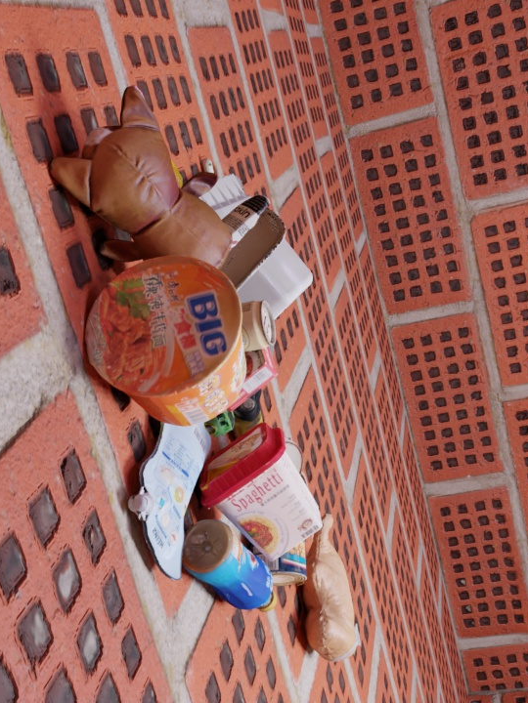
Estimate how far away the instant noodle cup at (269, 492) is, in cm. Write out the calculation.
Opposite edges: (227, 446), (297, 544)
Real size ≈ 14.1 cm
Size in pixels = √((297 - 227)² + (544 - 446)²) = 120 px
Focal length ≈ 900 px
Distance from the camera = focal length × real size / size in pixels = 900 × 14.1 / 120 = 105.8 cm
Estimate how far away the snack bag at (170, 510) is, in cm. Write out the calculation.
Opposite edges: (201, 423), (166, 575)
Real size ≈ 16.4 cm
Size in pixels = √((201 - 166)² + (575 - 423)²) = 156 px
Distance from the camera = focal length × real size / size in pixels = 900 × 16.4 / 156 = 94.6 cm
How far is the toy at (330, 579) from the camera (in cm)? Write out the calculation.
Opposite edges: (324, 517), (347, 658)
Real size ≈ 22.7 cm
Size in pixels = √((347 - 324)² + (658 - 517)²) = 143 px
Distance from the camera = focal length × real size / size in pixels = 900 × 22.7 / 143 = 142.9 cm
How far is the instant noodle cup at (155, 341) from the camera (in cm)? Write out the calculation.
Opposite edges: (165, 256), (165, 423)
Real size ≈ 16.4 cm
Size in pixels = 423 - 256 = 167 px
Distance from the camera = focal length × real size / size in pixels = 900 × 16.4 / 167 = 88.4 cm
